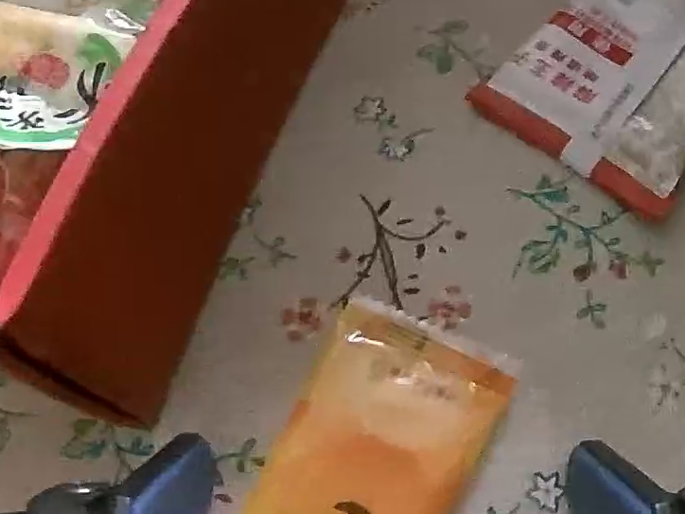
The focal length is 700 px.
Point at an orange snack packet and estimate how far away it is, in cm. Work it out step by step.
Position in the image: (375, 483)
Endpoints: (285, 427), (452, 513)
Size in pixels = √((452 − 285)² + (513 − 427)²) = 188 px
Actual size ≈ 4.2 cm
Depth = focal length × actual size ÷ size in pixels = 700 × 4.2 ÷ 188 = 15.6 cm
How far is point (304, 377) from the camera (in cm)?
16.4
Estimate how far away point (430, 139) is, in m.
0.188
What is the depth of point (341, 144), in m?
0.187
